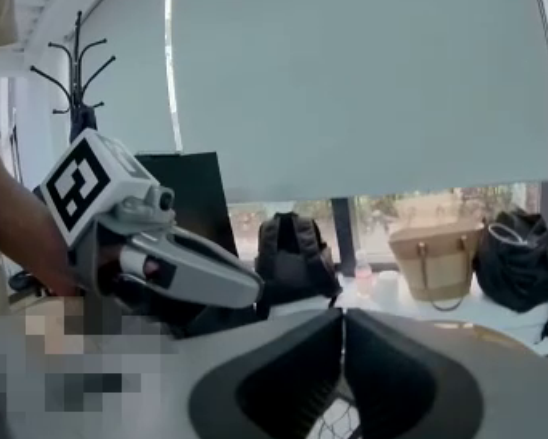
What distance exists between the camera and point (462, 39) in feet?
1.642

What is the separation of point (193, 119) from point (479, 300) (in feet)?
4.797

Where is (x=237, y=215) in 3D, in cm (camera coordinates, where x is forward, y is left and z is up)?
(141.0, 20.4, 2.1)

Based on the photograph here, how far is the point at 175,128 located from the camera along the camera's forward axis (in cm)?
122.8

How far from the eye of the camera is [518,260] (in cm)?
47.5

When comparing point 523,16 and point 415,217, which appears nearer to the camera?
point 523,16

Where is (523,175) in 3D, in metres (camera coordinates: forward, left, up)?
(0.542, -0.853, 0.130)

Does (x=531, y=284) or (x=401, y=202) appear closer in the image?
(x=531, y=284)

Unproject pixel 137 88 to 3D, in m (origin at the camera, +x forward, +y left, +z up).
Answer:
(1.312, 0.860, 0.730)

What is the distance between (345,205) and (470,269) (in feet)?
1.779

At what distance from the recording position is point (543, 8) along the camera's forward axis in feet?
0.945

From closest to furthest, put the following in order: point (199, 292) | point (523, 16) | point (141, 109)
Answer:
1. point (199, 292)
2. point (523, 16)
3. point (141, 109)

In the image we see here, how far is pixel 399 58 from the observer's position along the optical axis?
632 millimetres

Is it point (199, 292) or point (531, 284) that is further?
point (531, 284)

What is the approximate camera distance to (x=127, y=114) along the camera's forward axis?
1.417 m

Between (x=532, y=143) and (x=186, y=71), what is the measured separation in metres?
1.536

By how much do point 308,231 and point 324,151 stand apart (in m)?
0.341

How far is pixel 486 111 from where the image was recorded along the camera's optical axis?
545 millimetres

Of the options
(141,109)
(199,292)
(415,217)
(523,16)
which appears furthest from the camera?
(141,109)

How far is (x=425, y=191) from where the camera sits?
0.744 m

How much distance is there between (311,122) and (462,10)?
70.1cm

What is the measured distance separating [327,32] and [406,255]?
87.2 cm

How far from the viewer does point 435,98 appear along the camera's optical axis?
622 mm
